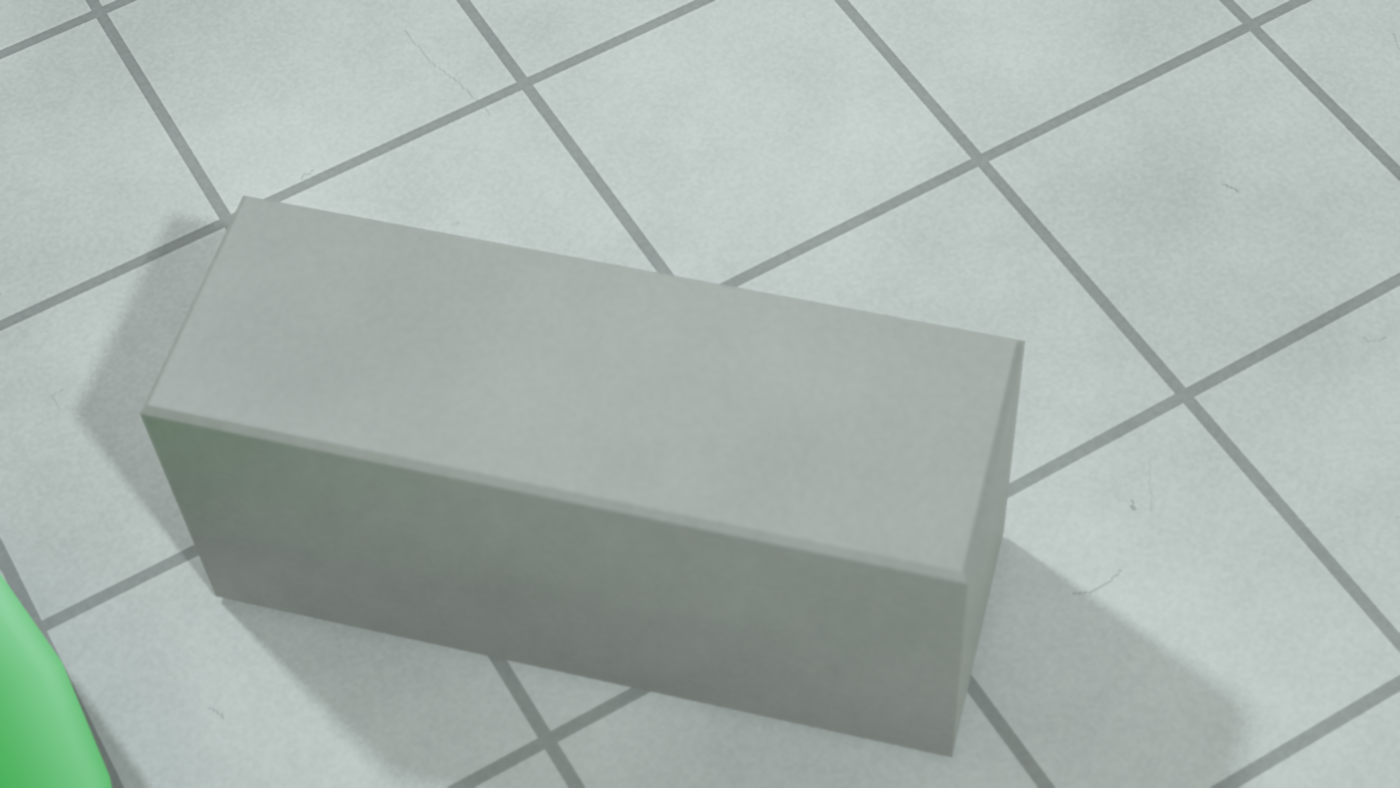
In the real scene, pixel (791, 291) and the block at pixel (594, 468) are separated by 7.4 cm, point to point.
Relative to the camera, the block at pixel (594, 468) sits at a depth of 26.7 cm.
Measured from the camera, pixel (162, 629) is 30.8 cm away.
Relative to pixel (934, 424), pixel (791, 291) is further back by 6.5 cm.
Pixel (124, 30) has a depth from the camera of 36.7 cm.
The nearer to the camera, of pixel (605, 426) and pixel (1202, 98), is pixel (605, 426).
The estimated depth of pixel (689, 476) from the camera is 26.6 cm.
The direct distance between pixel (1202, 98) and pixel (934, 424) works out to 10.4 cm.
